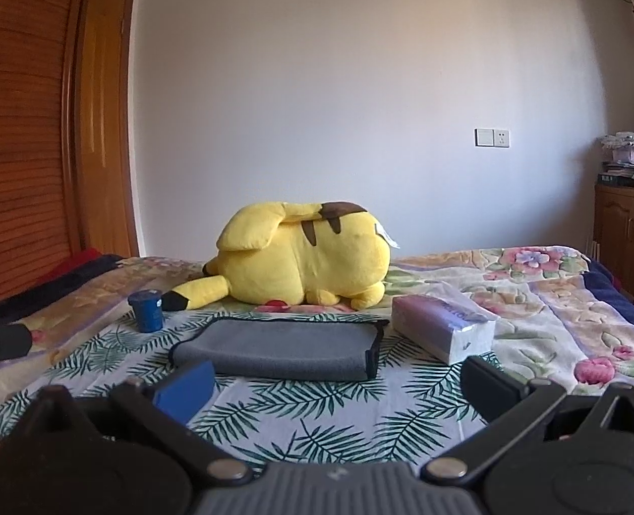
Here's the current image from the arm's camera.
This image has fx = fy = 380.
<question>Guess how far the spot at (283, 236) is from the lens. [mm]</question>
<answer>780 millimeters</answer>
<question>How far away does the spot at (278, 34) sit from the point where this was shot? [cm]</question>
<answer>160.2 centimeters</answer>
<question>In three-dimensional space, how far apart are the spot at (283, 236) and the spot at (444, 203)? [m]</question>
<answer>1.103 meters</answer>
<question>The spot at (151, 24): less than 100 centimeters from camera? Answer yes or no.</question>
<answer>no</answer>
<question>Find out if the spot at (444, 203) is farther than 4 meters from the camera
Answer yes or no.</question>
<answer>no</answer>
